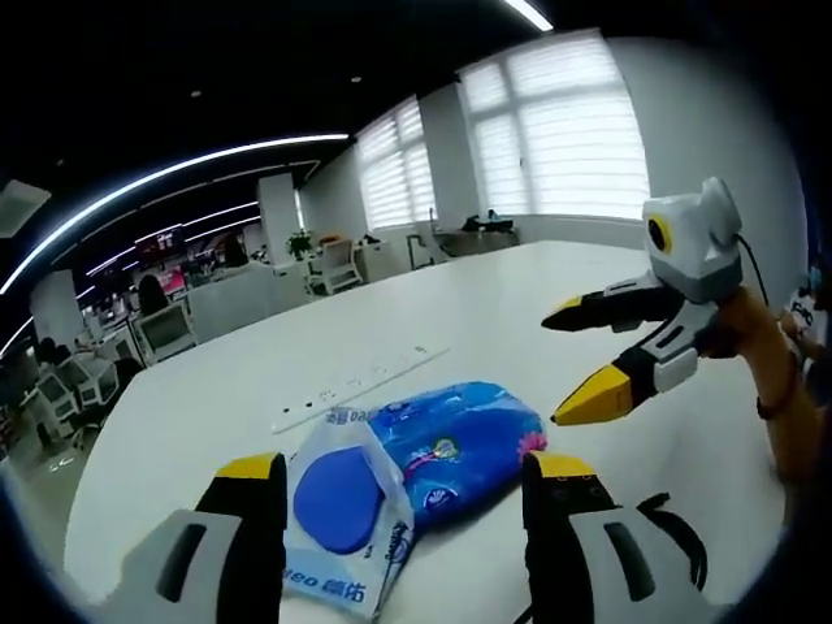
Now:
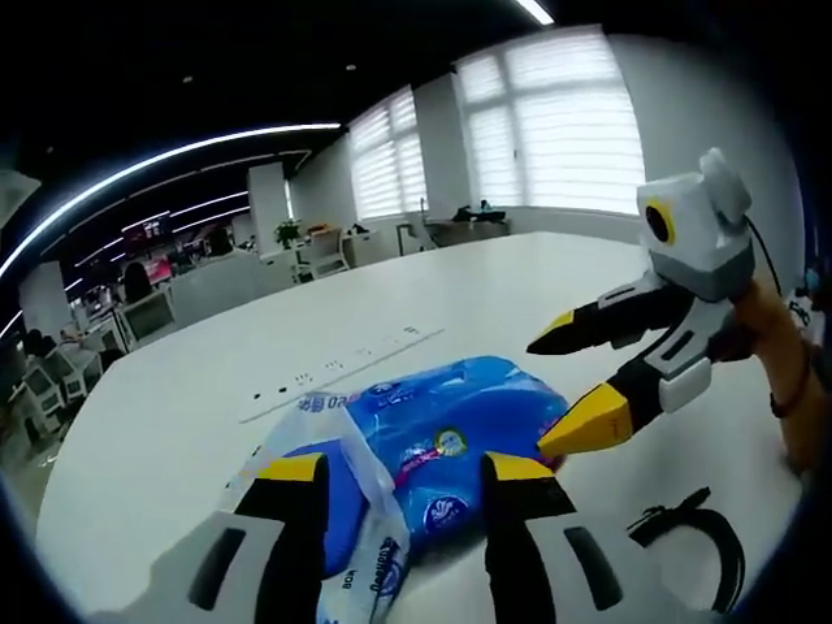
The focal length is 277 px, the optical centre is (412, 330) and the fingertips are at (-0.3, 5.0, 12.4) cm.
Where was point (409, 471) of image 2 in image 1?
[414, 469]
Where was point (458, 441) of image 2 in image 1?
[451, 447]
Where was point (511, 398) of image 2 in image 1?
[495, 415]
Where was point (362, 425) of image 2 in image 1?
[379, 435]
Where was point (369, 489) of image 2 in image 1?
[385, 484]
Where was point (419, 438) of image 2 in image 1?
[421, 445]
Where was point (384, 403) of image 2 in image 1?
[396, 420]
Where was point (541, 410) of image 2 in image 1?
[519, 425]
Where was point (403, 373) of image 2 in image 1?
[412, 393]
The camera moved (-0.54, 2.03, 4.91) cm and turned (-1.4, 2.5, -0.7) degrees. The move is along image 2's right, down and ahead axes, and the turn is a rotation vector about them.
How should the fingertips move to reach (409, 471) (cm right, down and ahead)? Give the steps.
Match in image 1: (414, 469)
Lens distortion: too large to triangulate
Depth by eye ~ 12.1 cm
Right of the camera ~ -0.1 cm
Down from the camera ~ 6.8 cm
From the fingertips = (right, down, depth) - fingertips = (-0.1, 6.8, 12.1) - (-0.3, 5.0, 12.4) = (0.2, 1.8, -0.3) cm
If I closed now, would that point be between the fingertips? maybe
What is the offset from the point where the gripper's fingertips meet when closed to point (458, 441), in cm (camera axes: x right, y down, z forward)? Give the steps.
Match in image 1: (451, 447)
Lens distortion: small
Without the rotation = (451, 447) rotated by (1.4, -2.5, 0.7) degrees = (437, 439)
Shift in x = 437 - 458 = -21 px
Pixels from centre = 437 - 412 = 25 px
Depth = (focal length * move right - pixels from centre * move ahead) / shift = (277 * (-0.54) - 25 * 4.91) / (-21) = (-149.58 - 122.75) / (-21) = -272.33 / (-21) = 13.0 cm
Right of the camera ~ 2.3 cm
Down from the camera ~ 5.6 cm
From the fingertips = (right, down, depth) - fingertips = (2.3, 5.6, 13.0) - (-0.3, 5.0, 12.4) = (2.6, 0.6, 0.6) cm
If I closed now, would that point be between the fingertips? maybe
